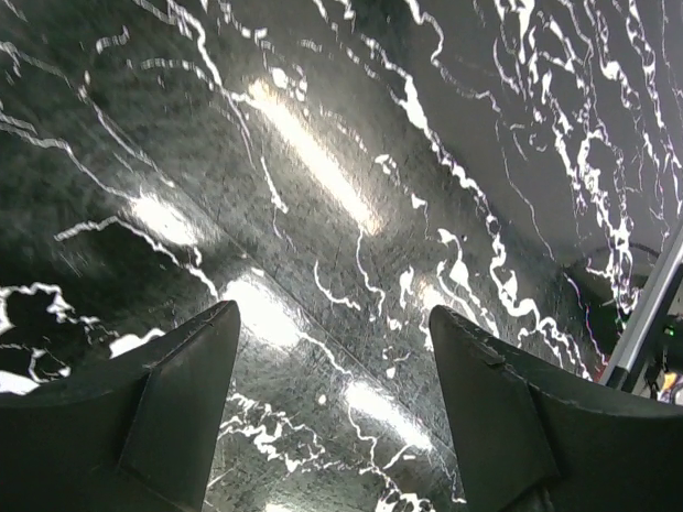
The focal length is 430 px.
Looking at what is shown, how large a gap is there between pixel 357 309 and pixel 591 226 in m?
0.26

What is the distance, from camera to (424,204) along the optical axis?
258mm

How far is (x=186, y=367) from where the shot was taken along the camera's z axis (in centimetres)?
9.8

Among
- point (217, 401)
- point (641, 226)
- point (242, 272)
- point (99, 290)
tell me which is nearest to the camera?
point (217, 401)

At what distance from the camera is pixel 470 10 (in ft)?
0.86

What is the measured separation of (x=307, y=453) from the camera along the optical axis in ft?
0.75

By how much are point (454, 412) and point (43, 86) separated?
170mm

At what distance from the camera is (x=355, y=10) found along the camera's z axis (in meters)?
0.21

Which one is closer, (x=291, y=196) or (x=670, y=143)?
(x=291, y=196)

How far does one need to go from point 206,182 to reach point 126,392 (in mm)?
124

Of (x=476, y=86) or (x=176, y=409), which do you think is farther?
(x=476, y=86)

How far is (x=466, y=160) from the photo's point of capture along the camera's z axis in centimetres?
27.5

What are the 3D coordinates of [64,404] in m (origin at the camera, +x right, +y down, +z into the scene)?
(-0.038, 0.020, 0.058)

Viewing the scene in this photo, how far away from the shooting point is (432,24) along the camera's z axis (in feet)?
0.80

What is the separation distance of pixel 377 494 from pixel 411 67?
25.6cm

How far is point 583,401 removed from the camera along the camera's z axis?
0.228 ft

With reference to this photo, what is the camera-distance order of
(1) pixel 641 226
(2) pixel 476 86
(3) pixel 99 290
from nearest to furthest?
(3) pixel 99 290, (2) pixel 476 86, (1) pixel 641 226

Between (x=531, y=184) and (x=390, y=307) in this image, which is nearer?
(x=390, y=307)

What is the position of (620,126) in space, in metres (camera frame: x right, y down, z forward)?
(0.256, -0.119, 0.391)

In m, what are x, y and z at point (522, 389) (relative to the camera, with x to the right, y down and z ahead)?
(0.034, 0.025, 0.079)

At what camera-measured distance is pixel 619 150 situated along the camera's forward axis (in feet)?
1.30

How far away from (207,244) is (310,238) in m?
0.05

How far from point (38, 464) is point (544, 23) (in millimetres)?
367
